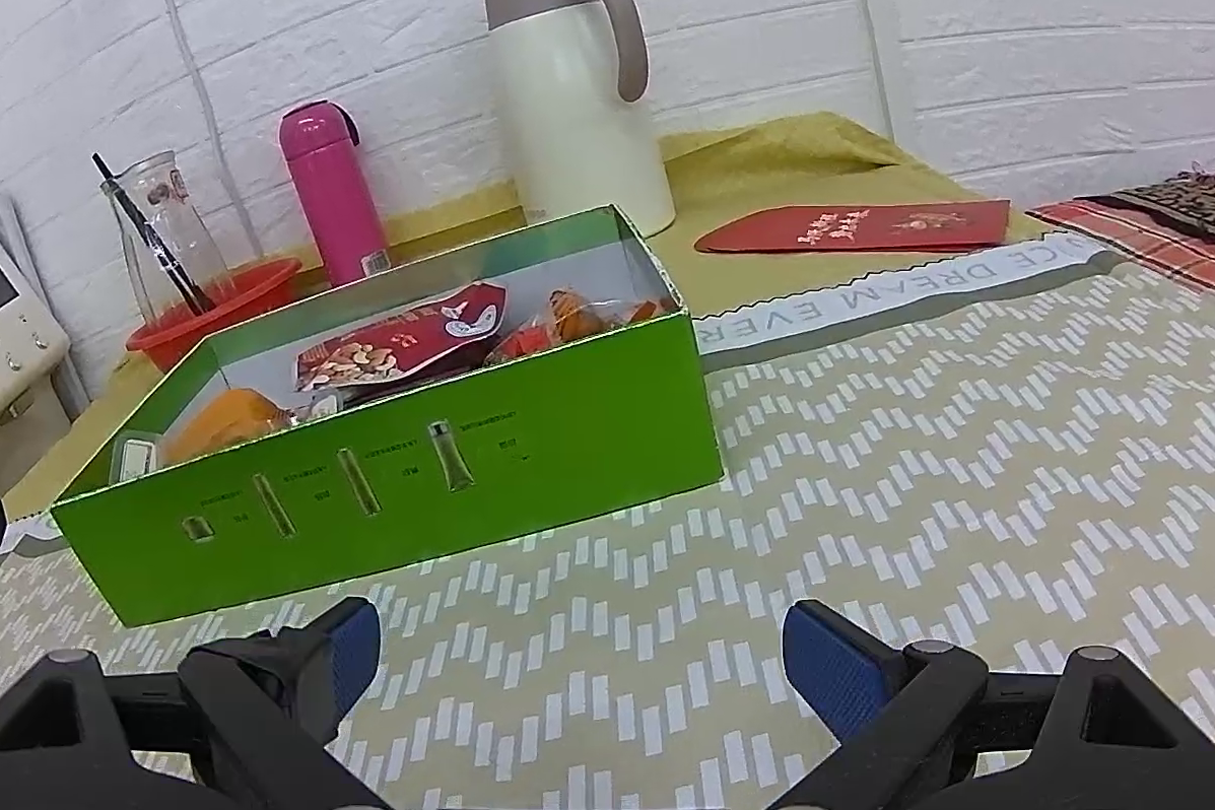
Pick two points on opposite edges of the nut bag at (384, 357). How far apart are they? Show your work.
Actual size: about 9.9 cm
Opposite edges: (299, 390), (504, 313)
Size in pixels = sqrt((504 - 299)^2 + (390 - 313)^2) = 219 px
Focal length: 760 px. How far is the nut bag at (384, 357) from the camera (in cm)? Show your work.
Distance from the camera = focal length * actual size / size in pixels = 760 * 9.9 / 219 = 34.4 cm
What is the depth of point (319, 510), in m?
0.27
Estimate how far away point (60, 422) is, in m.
0.76
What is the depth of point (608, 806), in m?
0.17
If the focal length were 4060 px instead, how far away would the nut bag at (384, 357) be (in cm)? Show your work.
Distance from the camera = focal length * actual size / size in pixels = 4060 * 9.9 / 219 = 183.5 cm
